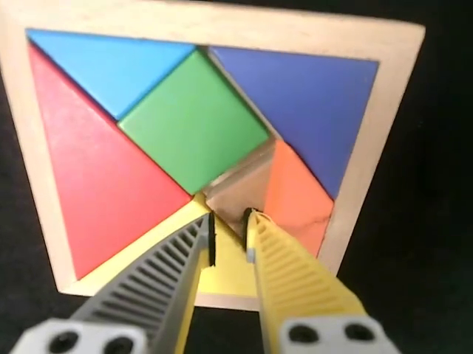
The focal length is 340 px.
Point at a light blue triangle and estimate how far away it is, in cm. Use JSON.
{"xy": [111, 62], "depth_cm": 10.1}
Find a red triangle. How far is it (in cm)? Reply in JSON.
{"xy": [82, 178], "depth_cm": 12.1}
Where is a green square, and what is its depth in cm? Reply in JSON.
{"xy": [194, 122], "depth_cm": 10.8}
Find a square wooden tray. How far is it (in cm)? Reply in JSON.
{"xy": [222, 28], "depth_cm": 9.5}
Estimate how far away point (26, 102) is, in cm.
10.9
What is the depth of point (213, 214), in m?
0.125
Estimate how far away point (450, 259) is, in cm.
13.0
